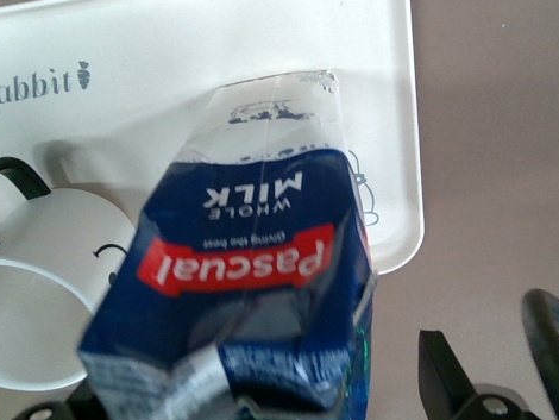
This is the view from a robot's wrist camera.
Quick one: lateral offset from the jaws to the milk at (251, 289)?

left by 4 millimetres

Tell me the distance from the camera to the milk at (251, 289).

104 millimetres

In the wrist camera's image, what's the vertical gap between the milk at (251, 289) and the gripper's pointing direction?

up by 40 millimetres

